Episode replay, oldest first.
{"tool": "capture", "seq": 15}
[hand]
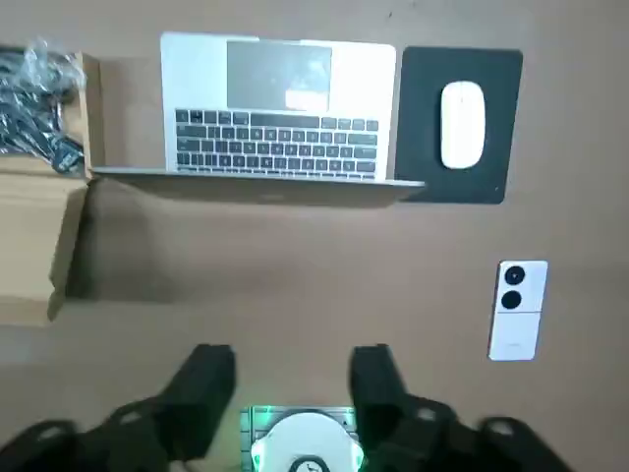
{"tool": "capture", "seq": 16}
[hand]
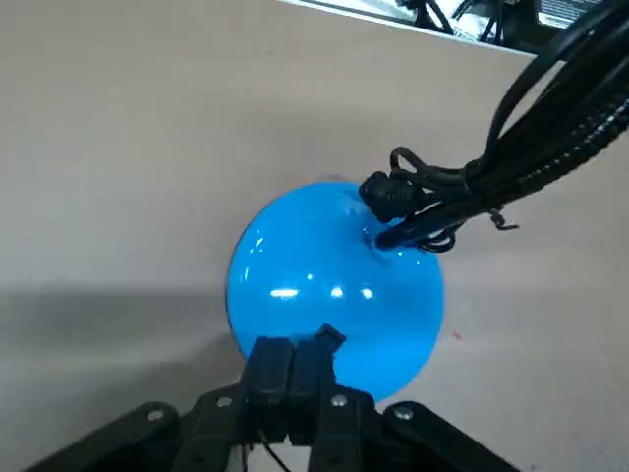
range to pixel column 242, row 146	25 centimetres
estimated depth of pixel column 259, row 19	27 centimetres
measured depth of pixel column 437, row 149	28 centimetres
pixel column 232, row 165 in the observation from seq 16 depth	24 centimetres
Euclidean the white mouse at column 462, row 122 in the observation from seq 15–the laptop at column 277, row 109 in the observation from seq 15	25 centimetres
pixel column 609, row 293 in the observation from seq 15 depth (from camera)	59 centimetres
